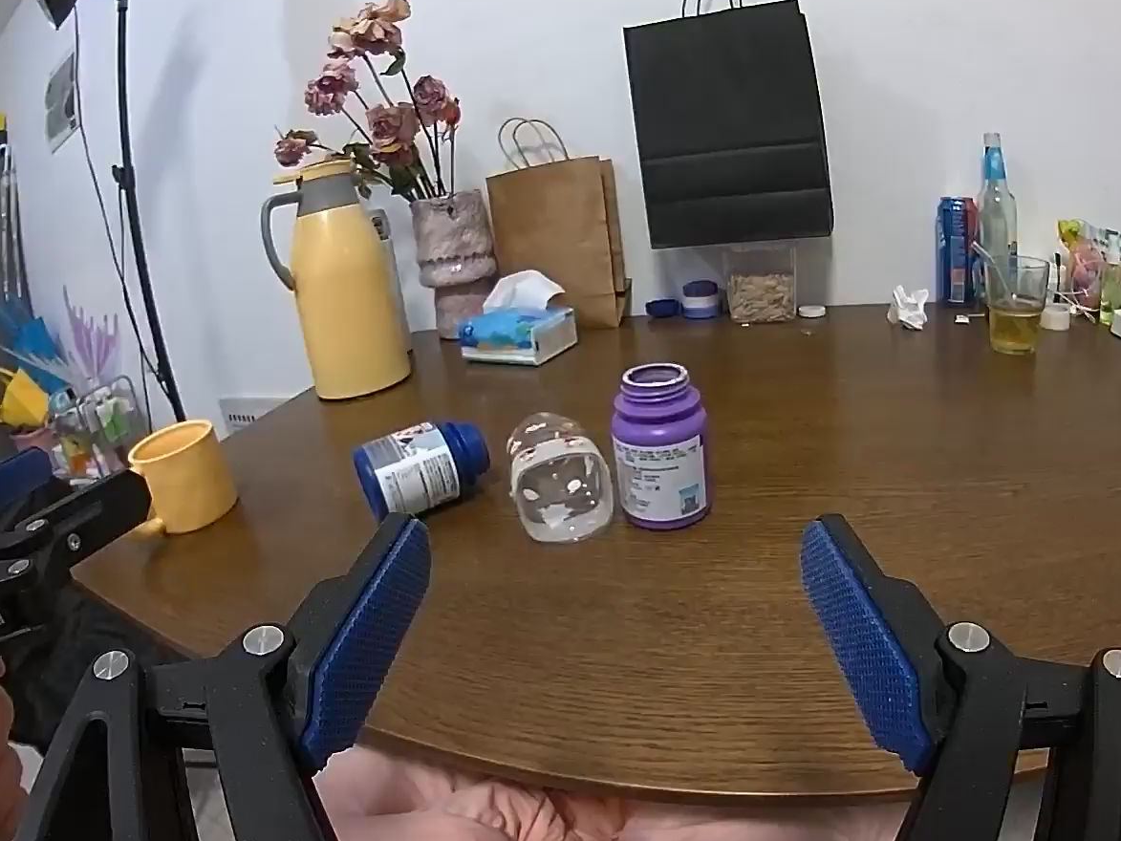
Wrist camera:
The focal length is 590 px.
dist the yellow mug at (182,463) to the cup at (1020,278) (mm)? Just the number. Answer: 882
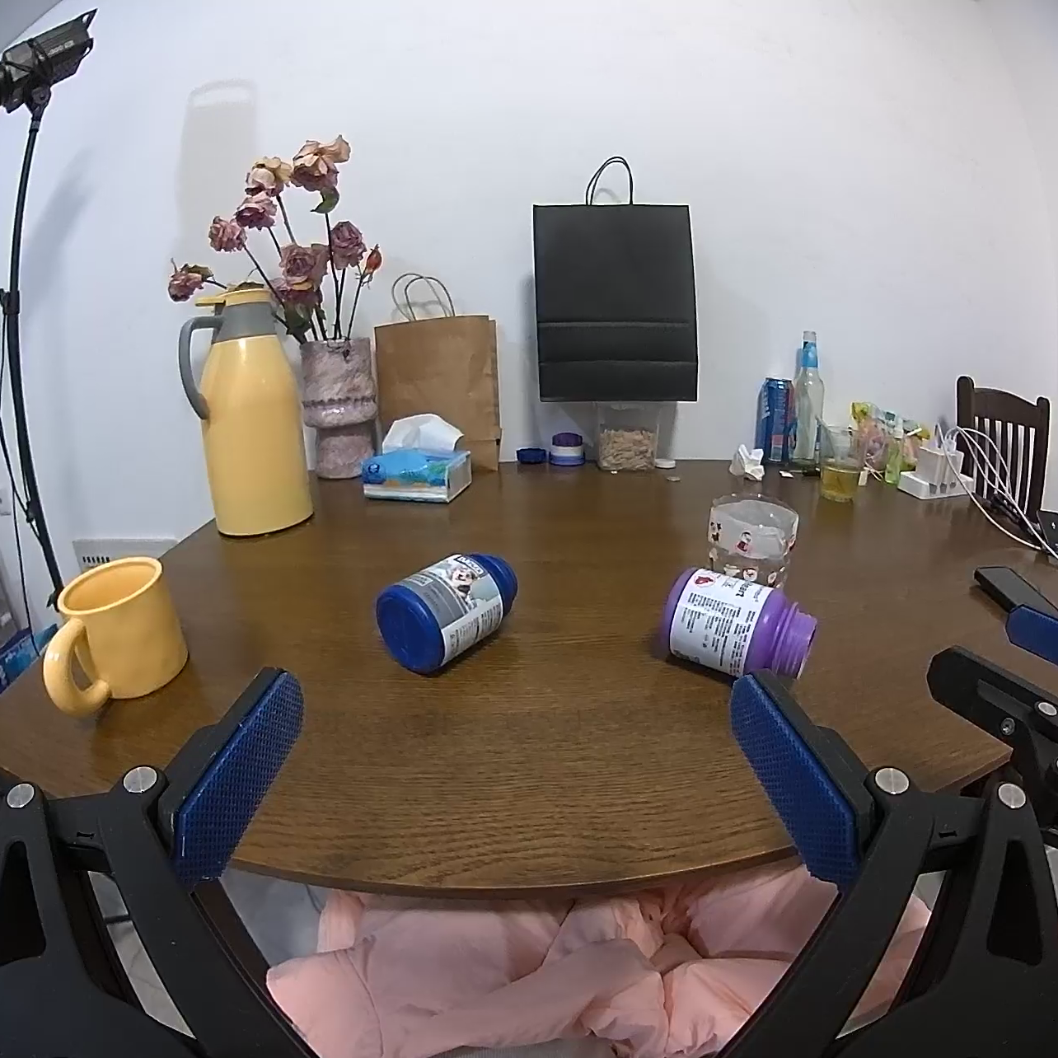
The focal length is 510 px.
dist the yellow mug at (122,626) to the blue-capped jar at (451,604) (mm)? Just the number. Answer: 238
